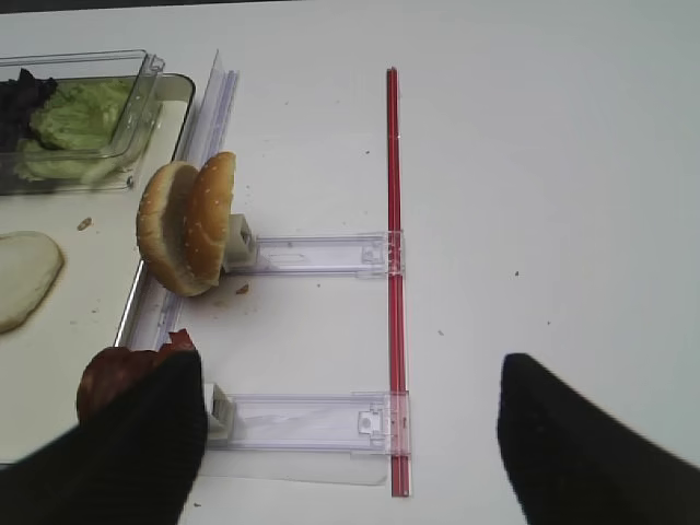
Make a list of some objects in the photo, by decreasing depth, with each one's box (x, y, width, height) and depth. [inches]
- green lettuce: [30, 79, 102, 71], 19.2 in
- clear plastic container: [0, 50, 164, 145], 19.0 in
- green lettuce: [15, 140, 110, 44], 18.1 in
- clear plastic rail: [223, 232, 181, 46], 16.0 in
- white tray: [0, 75, 195, 388], 14.6 in
- clear plastic rail: [205, 384, 205, 72], 13.0 in
- red strip: [387, 68, 23, 429], 12.2 in
- dark red round food: [77, 347, 79, 75], 11.7 in

